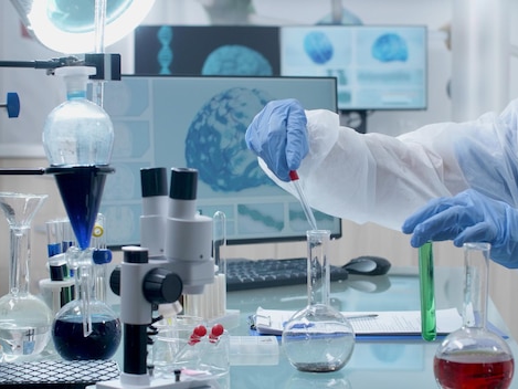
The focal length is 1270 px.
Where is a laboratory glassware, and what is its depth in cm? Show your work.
Pixel: (19, 305)
Endpoints: (17, 358), (19, 195)
Apparent size = √((19 - 17)² + (358 - 195)²) = 163 px
Actual size ≈ 21.8 cm
Distance from the camera = focal length × actual size / apparent size = 1270 × 21.8 / 163 = 169.9 cm
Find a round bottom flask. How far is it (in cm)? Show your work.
Pixel: (318, 318)
Endpoints: (317, 230), (318, 371)
Apparent size = √((318 - 317)² + (371 - 230)²) = 141 px
Actual size ≈ 18.2 cm
Distance from the camera = focal length × actual size / apparent size = 1270 × 18.2 / 141 = 163.9 cm
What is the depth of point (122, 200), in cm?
231.6
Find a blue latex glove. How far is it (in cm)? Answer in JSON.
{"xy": [483, 227], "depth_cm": 164.9}
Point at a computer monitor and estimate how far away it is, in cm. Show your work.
Pixel: (207, 149)
Endpoints: (116, 134), (339, 220)
Apparent size = √((339 - 116)² + (220 - 134)²) = 239 px
Actual size ≈ 45.2 cm
Distance from the camera = focal length × actual size / apparent size = 1270 × 45.2 / 239 = 240.2 cm
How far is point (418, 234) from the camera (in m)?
1.625
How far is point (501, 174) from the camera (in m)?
2.218
